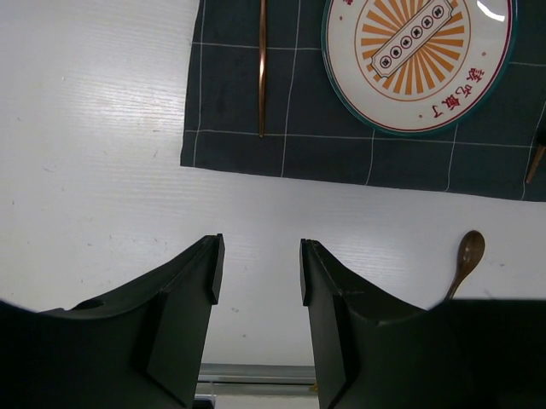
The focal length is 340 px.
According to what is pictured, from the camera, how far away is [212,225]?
1.281ft

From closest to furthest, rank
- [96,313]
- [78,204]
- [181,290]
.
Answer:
[96,313]
[181,290]
[78,204]

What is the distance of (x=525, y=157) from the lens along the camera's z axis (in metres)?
0.39

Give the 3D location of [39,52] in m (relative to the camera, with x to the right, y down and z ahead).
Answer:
(-0.231, -0.154, 0.328)

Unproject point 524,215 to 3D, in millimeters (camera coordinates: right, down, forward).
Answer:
(317, 9, 418)

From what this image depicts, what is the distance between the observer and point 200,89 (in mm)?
347

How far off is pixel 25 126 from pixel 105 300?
36.0cm

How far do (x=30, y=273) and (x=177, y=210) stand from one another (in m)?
0.19

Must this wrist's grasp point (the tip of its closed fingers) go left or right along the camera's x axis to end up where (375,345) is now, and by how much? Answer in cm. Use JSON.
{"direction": "right", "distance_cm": 2.1}

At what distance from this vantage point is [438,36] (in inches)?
13.68

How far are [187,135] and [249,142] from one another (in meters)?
0.07

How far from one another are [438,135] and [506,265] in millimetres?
207

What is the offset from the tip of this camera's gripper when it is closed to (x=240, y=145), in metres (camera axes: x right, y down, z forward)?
(-0.030, -0.084, 0.215)

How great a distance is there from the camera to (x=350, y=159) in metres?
0.38

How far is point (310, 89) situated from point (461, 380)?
35.3 cm

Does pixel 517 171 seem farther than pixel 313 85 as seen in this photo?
Yes

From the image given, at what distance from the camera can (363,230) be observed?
0.41 m

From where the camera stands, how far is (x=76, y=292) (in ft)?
1.32

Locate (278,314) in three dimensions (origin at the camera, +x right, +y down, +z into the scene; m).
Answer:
(0.007, 0.138, 0.430)

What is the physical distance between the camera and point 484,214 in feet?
1.36

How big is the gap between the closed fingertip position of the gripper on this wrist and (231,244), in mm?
255

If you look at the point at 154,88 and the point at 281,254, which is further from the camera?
the point at 281,254

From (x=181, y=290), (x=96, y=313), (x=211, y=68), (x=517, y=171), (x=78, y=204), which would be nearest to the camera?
(x=96, y=313)

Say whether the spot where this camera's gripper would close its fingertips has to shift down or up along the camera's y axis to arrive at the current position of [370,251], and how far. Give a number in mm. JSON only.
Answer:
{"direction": "down", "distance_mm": 38}

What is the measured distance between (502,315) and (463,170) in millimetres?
416

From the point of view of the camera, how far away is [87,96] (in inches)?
13.48

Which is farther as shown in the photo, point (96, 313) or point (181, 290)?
point (181, 290)
